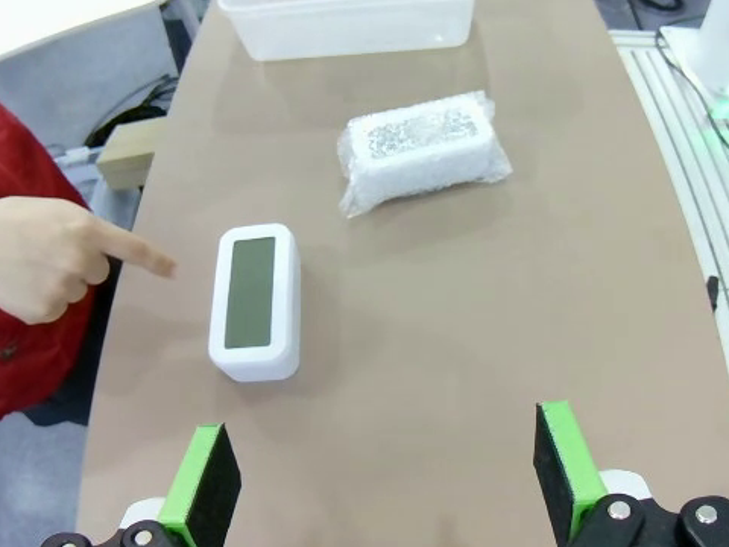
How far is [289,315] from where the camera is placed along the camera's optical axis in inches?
18.16

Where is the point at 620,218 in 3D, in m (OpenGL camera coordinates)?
(0.258, 0.056, -0.516)

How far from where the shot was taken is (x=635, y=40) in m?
0.85

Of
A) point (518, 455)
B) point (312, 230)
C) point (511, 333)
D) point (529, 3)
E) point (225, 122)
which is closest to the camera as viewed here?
point (518, 455)

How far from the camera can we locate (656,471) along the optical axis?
0.39 meters

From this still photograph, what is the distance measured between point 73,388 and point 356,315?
48.8 cm

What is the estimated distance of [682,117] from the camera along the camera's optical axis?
74.5 centimetres

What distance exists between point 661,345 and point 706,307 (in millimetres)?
68

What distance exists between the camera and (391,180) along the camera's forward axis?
521 mm

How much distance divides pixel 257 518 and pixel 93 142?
1975 millimetres

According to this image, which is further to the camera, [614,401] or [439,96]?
[439,96]

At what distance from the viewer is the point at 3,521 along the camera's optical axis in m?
1.33

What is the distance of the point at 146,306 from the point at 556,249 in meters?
0.41

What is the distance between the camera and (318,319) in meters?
0.50

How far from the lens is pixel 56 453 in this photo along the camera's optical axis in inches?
56.24

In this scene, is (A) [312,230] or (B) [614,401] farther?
(A) [312,230]

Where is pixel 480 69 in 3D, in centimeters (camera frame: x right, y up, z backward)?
(14.4, 25.4, -64.5)

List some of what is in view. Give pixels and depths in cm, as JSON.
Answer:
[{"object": "bare clock", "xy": [254, 298], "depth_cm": 46.9}]
